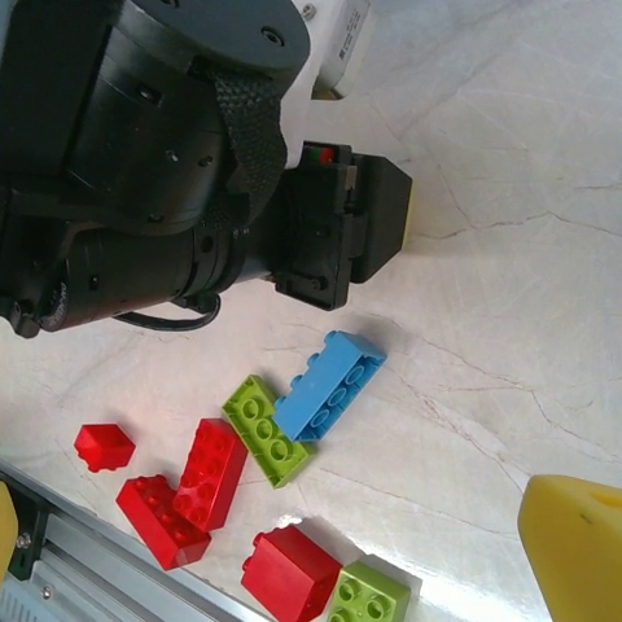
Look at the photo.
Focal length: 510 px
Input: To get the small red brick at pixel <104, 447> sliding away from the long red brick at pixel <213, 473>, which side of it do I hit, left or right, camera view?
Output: right
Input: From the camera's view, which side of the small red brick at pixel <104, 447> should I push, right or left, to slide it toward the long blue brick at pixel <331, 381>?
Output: left
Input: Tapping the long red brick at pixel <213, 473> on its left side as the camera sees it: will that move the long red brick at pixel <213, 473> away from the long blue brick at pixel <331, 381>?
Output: no
